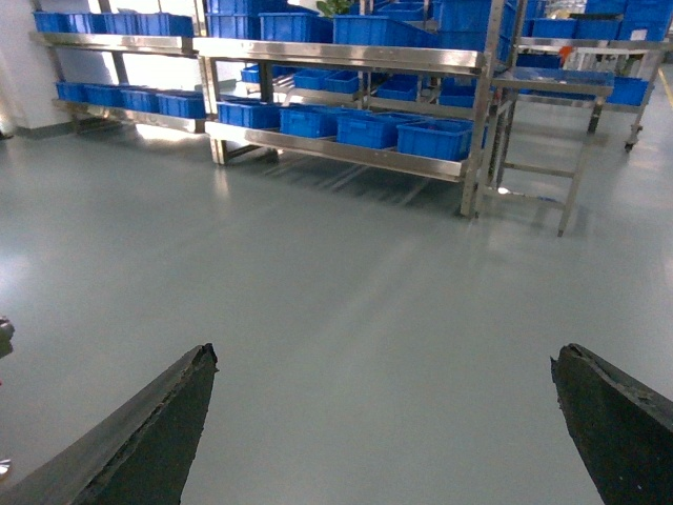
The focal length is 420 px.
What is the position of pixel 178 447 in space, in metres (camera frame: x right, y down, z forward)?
(-0.032, 0.036, 0.082)

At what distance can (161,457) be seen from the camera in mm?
76

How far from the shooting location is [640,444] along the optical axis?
0.073 m

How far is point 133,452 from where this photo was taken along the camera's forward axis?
68mm

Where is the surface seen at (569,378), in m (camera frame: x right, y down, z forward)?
(0.050, 0.026, 0.092)

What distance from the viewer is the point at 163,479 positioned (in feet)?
0.255

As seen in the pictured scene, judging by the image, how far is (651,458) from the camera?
0.071 m

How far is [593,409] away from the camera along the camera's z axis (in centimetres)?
8.4

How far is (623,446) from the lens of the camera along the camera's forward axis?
7.7 cm

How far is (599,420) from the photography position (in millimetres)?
82

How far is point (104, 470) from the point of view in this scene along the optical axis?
0.063 m

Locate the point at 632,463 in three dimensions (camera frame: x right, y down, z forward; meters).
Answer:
(0.052, 0.036, 0.075)
